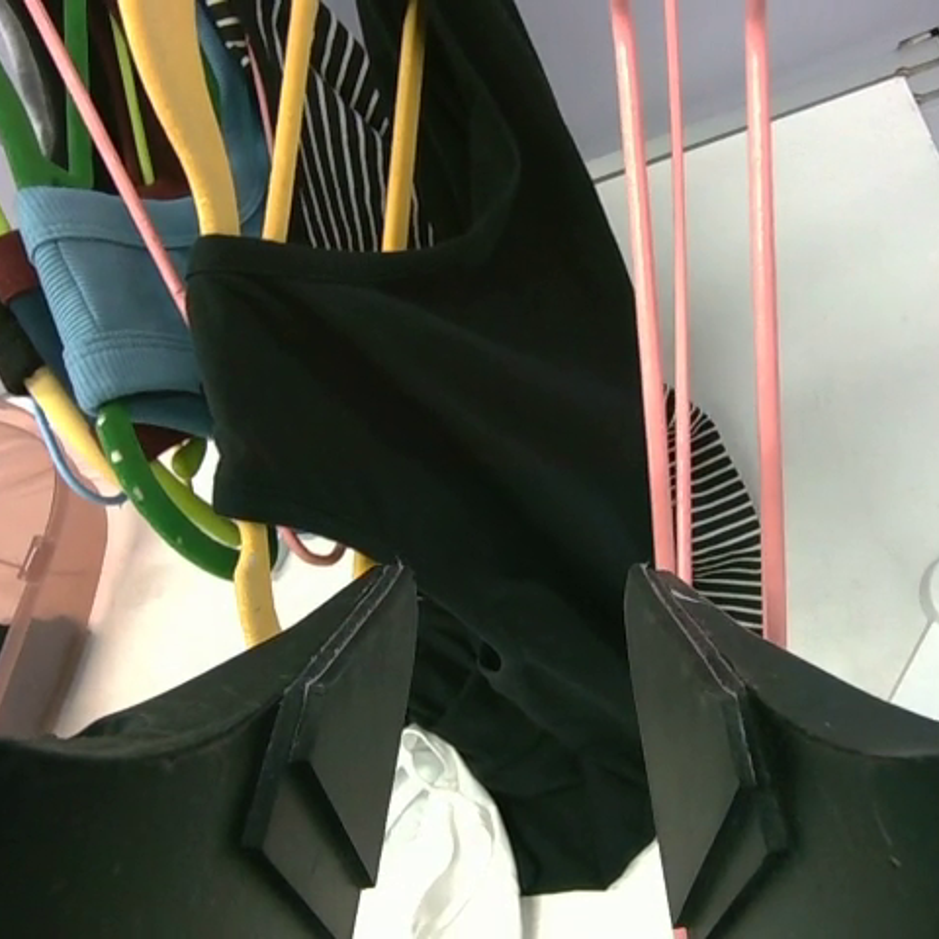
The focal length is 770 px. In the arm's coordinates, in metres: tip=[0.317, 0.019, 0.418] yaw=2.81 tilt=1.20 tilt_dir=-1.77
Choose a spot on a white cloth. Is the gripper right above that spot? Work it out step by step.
White cloth: at (445, 869)
Spot straight below the gripper: (705, 669)
Gap right in the image: about -0.176 m
Gap up in the image: about -0.129 m
Image right, in the arm's axes = (cos(yaw), sin(yaw)) = (cos(2.81), sin(2.81)) = (-0.946, 0.326)
Image up, in the arm's axes = (-sin(yaw), cos(yaw)) = (-0.326, -0.946)
Move = gap right * image right + gap up * image up = -0.176 * (-0.946, 0.326) + (-0.129) * (-0.326, -0.946) = (0.209, 0.065) m
Target = tip + move = (0.317, 0.019) + (0.209, 0.065) = (0.526, 0.084) m
Length of the move = sqrt(0.209^2 + 0.065^2) = 0.219 m
Lined up (within 0.02 m)? 0.219 >= 0.02, so no
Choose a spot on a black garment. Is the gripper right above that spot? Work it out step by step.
Black garment: at (429, 409)
Spot straight below the gripper: (705, 669)
Gap right in the image: about -0.060 m
Gap up in the image: about 0.073 m
Image right, in the arm's axes = (cos(yaw), sin(yaw)) = (cos(2.81), sin(2.81)) = (-0.946, 0.326)
Image up, in the arm's axes = (-sin(yaw), cos(yaw)) = (-0.326, -0.946)
Move = gap right * image right + gap up * image up = -0.060 * (-0.946, 0.326) + 0.073 * (-0.326, -0.946) = (0.033, -0.089) m
Target = tip + move = (0.317, 0.019) + (0.033, -0.089) = (0.350, -0.070) m
Length of the move = sqrt(0.033^2 + (-0.089)^2) = 0.095 m
Lined up (within 0.02 m)? 0.095 >= 0.02, so no
